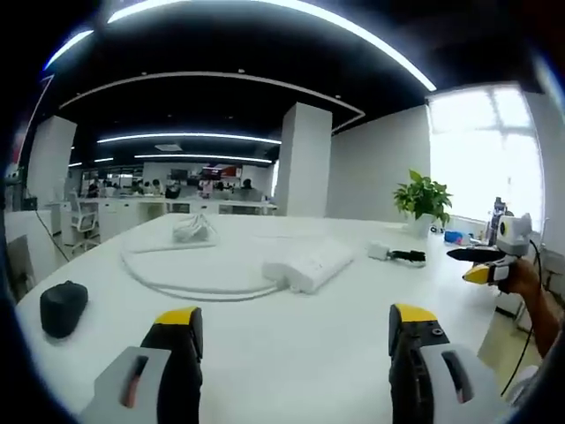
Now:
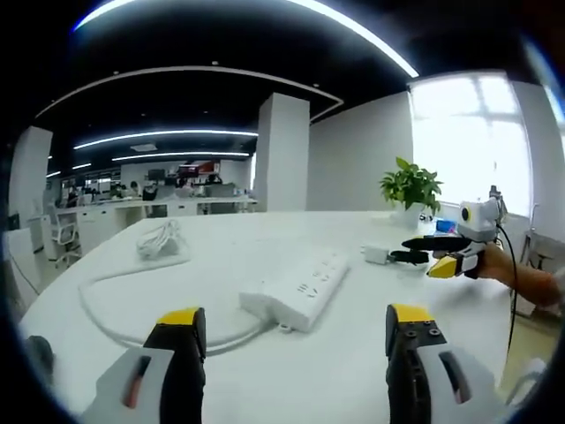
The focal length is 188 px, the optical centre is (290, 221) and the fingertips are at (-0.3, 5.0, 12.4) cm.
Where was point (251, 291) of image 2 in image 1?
[270, 262]
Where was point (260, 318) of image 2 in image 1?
[276, 280]
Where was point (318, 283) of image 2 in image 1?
[324, 261]
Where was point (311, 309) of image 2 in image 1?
[316, 276]
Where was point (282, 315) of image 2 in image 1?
[293, 278]
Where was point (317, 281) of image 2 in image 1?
[323, 260]
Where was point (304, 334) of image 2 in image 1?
[308, 295]
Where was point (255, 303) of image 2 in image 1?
[272, 271]
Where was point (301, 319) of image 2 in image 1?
[307, 281]
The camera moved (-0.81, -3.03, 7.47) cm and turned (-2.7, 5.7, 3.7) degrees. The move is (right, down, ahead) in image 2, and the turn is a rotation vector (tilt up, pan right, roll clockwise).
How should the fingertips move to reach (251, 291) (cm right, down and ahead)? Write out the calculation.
Match in image 1: (270, 262)
Lens distortion: too large to triangulate
Depth by eye ≈ 19.9 cm
Right of the camera ≈ -4.5 cm
Down from the camera ≈ 8.0 cm
From the fingertips = (right, down, depth) − fingertips = (-4.5, 8.0, 19.9) − (-0.3, 5.0, 12.4) = (-4.2, 3.0, 7.5) cm
Is that point where the fingertips would close? no
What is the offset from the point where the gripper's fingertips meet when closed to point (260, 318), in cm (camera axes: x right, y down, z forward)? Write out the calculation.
Match in image 1: (276, 280)
Lens distortion: too large to triangulate
Depth by eye ≈ 18.9 cm
Right of the camera ≈ -3.3 cm
Down from the camera ≈ 10.9 cm
From the fingertips = (right, down, depth) − fingertips = (-3.3, 10.9, 18.9) − (-0.3, 5.0, 12.4) = (-3.0, 5.9, 6.5) cm
Is that point where the fingertips would close? no
